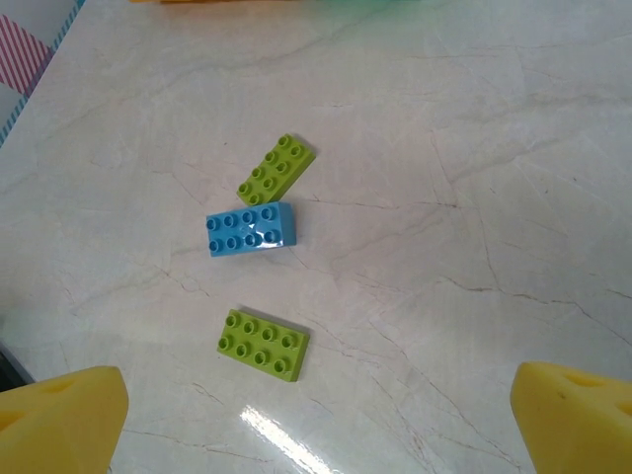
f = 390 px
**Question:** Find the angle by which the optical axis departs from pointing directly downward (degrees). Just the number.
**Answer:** 31

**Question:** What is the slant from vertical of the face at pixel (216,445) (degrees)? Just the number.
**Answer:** 90

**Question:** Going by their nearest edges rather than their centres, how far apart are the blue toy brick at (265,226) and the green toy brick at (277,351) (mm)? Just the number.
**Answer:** 40

